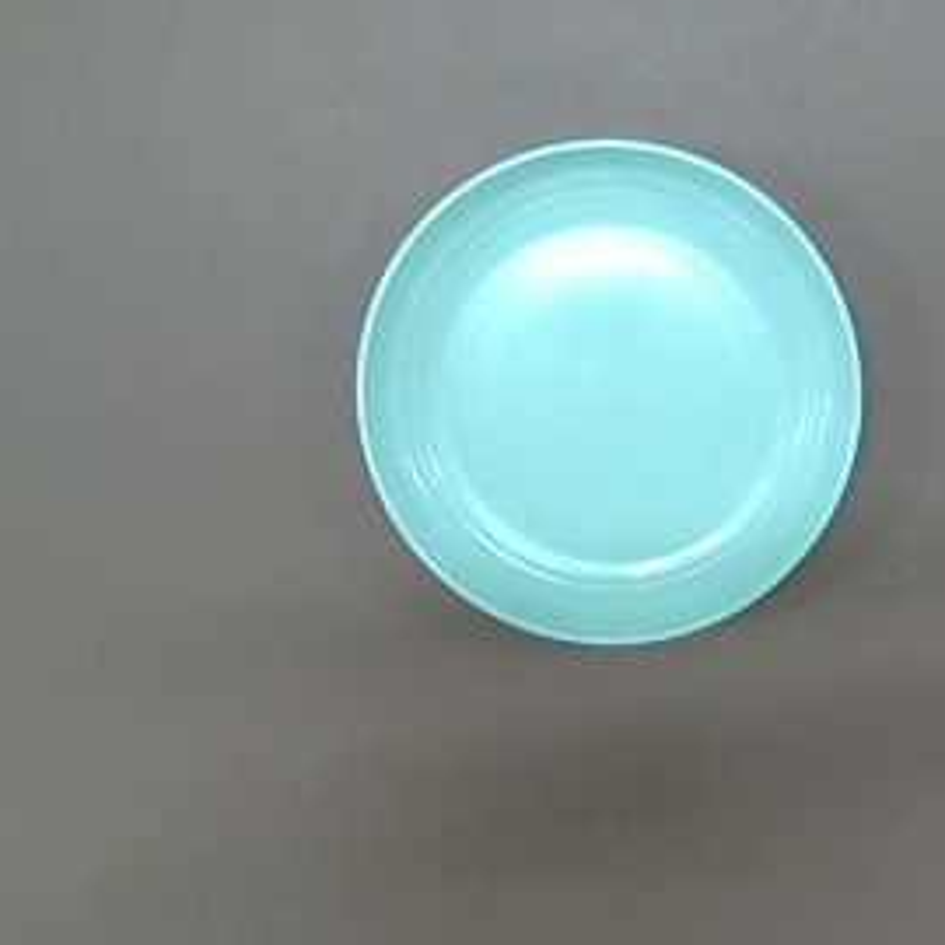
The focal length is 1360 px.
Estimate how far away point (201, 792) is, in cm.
57.9
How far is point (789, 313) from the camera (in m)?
0.536
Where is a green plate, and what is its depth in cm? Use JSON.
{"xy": [614, 386], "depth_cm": 54.7}
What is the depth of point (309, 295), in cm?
54.5
